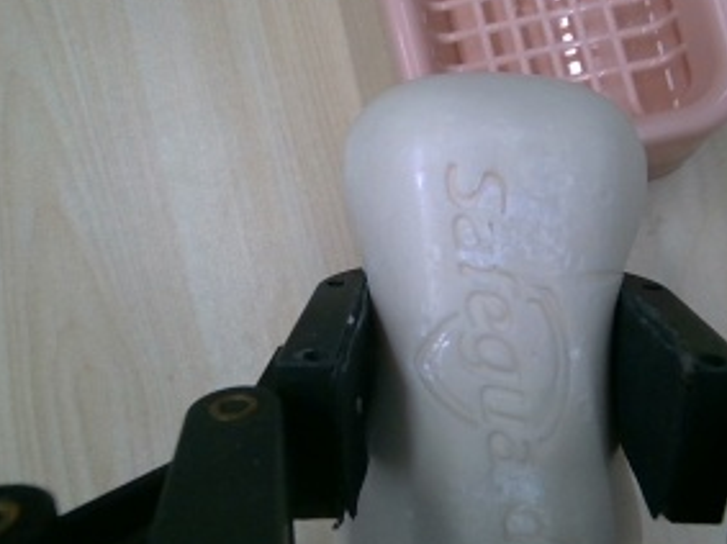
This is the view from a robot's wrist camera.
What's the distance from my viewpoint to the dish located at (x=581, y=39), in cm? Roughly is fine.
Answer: 16 cm
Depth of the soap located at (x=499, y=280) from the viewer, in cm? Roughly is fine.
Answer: 7 cm
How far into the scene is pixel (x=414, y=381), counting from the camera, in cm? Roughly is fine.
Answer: 7 cm
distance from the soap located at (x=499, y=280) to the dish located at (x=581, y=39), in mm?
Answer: 118 mm
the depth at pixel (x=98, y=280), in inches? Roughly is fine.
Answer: 7 in
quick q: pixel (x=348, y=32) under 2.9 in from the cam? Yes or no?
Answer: no
